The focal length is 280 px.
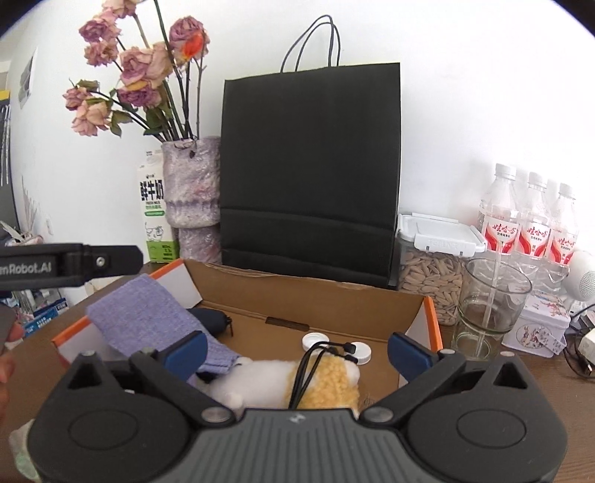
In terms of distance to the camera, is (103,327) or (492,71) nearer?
(103,327)

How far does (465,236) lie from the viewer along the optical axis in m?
0.300

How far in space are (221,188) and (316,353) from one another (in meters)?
0.284

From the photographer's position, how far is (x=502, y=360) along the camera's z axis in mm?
71

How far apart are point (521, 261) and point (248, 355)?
39.7 centimetres

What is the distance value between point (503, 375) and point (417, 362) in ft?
0.121

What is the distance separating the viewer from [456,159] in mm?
343

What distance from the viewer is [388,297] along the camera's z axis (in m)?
0.291

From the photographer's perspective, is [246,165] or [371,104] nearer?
[371,104]

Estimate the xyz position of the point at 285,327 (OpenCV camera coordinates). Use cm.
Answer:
(-1.8, 7.5, 34.4)

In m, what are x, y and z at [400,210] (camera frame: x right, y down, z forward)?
(0.160, -0.091, 0.412)

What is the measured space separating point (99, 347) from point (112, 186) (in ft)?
2.111

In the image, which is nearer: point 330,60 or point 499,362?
point 499,362

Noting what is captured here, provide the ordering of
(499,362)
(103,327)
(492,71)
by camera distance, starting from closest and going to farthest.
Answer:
(499,362) < (103,327) < (492,71)

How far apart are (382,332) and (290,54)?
0.449 metres

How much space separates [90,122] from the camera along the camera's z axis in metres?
0.311

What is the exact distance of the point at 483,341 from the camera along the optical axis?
256 mm

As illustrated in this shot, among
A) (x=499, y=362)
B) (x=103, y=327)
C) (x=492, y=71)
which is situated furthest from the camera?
(x=492, y=71)

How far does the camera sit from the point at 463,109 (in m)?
0.305

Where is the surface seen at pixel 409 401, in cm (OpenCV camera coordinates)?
(2.8, 3.4, 6.0)

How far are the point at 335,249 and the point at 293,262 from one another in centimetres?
6.6

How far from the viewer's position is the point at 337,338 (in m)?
0.326

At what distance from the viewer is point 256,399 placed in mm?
176
